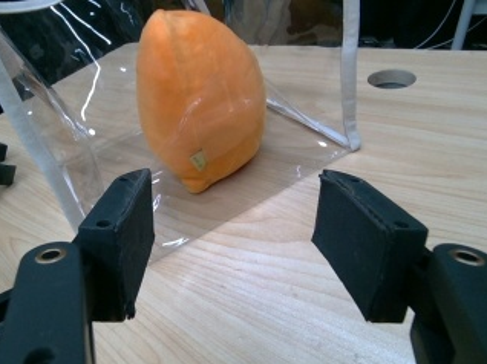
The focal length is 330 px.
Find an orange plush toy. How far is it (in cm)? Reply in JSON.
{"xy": [201, 100], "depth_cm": 24.0}
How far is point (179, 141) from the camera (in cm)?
25.4
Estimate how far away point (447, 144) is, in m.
0.282
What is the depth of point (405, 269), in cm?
7.4
